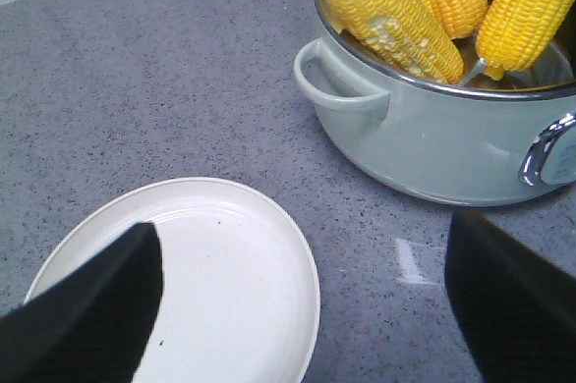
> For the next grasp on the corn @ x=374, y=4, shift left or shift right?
Right
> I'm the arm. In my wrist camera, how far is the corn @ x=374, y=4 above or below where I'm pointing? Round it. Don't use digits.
Up by three centimetres
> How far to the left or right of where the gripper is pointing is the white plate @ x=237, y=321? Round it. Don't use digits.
Left by four centimetres
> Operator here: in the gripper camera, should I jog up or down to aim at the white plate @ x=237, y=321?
Down
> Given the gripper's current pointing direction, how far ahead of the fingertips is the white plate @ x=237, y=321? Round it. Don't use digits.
Sixteen centimetres
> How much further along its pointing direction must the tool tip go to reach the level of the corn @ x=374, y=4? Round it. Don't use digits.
Twenty-one centimetres
